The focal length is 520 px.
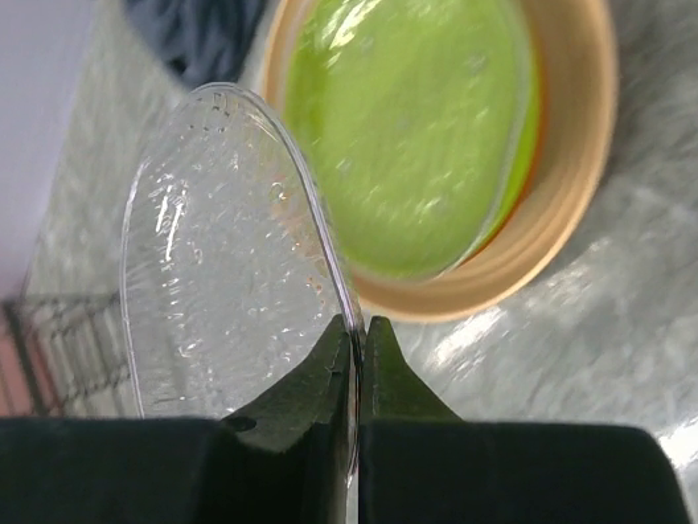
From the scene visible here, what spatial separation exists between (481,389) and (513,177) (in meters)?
0.13

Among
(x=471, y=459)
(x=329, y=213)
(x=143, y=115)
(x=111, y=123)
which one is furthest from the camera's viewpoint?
(x=111, y=123)

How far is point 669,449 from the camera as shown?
212 mm

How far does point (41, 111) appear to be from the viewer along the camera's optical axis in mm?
549

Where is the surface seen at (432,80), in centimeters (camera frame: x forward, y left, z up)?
(22.0, -3.6, 7.7)

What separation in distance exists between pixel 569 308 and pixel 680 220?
2.37 inches

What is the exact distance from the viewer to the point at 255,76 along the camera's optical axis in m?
0.35

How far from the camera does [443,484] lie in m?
0.03

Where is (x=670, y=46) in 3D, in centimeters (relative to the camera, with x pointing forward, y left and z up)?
(18.9, -12.2, 8.2)

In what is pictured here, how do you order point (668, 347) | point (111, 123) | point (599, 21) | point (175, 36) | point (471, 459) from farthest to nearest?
point (111, 123), point (175, 36), point (668, 347), point (599, 21), point (471, 459)

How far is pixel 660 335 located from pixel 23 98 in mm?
584

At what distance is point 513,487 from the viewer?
0.101 feet

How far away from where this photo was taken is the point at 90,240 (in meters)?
0.57

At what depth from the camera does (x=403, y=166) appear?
23.8cm

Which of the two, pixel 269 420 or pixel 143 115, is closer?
pixel 269 420

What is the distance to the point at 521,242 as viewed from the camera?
0.747 ft

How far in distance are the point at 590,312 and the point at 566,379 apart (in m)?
0.04

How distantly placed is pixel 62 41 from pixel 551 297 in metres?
0.50

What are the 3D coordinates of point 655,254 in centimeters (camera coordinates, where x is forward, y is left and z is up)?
(20.5, -12.5, 0.3)

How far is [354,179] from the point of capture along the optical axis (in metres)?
0.26

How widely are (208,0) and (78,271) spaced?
39.7 cm

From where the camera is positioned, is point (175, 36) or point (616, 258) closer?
point (616, 258)

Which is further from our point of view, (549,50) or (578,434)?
(549,50)
